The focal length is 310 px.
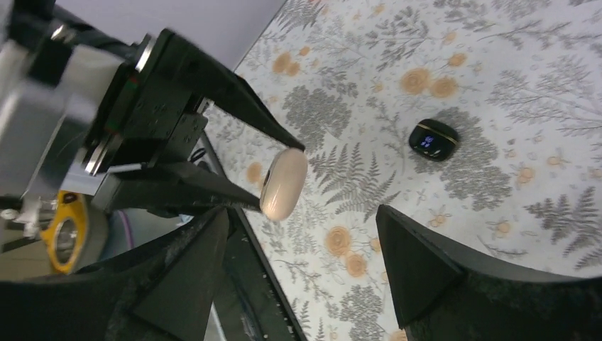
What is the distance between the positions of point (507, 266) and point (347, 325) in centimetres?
34.2

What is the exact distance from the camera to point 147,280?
73 mm

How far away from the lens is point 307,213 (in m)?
0.46

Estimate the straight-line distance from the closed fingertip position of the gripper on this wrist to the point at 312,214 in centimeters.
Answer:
30.5

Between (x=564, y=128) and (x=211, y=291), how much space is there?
353mm

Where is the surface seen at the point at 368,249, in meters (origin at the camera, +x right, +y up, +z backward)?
(0.081, -0.094, -0.386)

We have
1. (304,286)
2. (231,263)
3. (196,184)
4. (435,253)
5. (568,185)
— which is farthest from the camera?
(231,263)

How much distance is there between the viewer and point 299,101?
0.53 meters

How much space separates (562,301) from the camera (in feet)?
0.15

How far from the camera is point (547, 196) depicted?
291 millimetres

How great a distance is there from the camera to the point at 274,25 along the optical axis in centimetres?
64.4

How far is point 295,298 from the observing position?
42.9 centimetres

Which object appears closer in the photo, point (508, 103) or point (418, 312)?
point (418, 312)

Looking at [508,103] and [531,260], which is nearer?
[531,260]

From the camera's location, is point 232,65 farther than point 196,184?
Yes

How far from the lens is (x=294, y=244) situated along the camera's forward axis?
45.6 centimetres

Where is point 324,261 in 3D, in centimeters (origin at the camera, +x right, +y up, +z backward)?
(2.8, -11.9, -41.7)

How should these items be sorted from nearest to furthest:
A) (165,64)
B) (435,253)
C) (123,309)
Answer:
(123,309), (435,253), (165,64)

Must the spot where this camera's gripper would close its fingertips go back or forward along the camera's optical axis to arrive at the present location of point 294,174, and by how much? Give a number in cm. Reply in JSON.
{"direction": "forward", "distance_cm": 6.0}

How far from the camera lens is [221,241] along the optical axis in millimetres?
137

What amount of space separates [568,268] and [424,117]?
21.2 cm

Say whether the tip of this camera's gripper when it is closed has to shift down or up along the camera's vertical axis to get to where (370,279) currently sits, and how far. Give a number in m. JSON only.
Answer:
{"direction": "down", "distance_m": 0.110}

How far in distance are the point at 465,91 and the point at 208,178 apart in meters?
0.32

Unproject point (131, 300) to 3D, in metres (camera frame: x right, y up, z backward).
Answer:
(-0.038, -0.028, -0.067)

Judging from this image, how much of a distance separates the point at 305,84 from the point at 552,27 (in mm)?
338

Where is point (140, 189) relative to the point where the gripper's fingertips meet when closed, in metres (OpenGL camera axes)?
(-0.092, 0.010, -0.024)

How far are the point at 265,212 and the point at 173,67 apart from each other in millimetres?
107
